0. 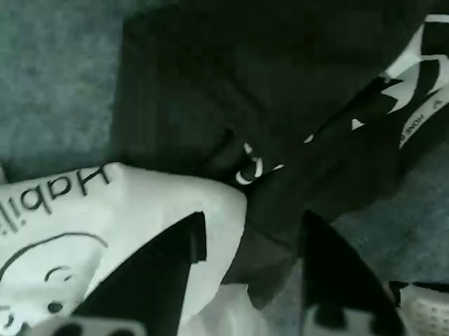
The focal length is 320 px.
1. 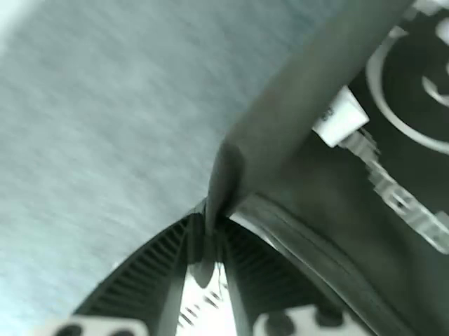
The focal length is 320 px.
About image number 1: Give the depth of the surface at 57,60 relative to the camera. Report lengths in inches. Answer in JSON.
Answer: {"estimate_in": 7.1}
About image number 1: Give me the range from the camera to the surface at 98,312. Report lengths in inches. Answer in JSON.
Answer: {"estimate_in": 3.2}
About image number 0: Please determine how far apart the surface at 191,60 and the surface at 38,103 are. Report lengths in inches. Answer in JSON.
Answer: {"estimate_in": 3.1}
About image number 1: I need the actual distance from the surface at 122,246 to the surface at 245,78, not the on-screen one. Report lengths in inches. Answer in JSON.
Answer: {"estimate_in": 5.2}
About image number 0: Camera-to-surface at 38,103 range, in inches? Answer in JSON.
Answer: {"estimate_in": 6.2}
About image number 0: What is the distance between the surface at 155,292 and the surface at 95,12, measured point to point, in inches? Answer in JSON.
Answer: {"estimate_in": 4.7}
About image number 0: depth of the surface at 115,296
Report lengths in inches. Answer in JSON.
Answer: {"estimate_in": 3.4}
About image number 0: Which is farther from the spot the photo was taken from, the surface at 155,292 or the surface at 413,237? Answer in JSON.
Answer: {"estimate": "surface at 413,237"}
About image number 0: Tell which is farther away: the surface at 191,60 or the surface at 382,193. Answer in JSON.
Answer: {"estimate": "surface at 382,193"}
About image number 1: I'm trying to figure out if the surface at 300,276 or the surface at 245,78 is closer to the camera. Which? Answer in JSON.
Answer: {"estimate": "surface at 300,276"}
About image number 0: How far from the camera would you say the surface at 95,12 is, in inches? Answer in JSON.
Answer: {"estimate_in": 5.5}
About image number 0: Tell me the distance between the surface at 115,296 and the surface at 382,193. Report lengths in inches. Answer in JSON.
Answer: {"estimate_in": 7.0}
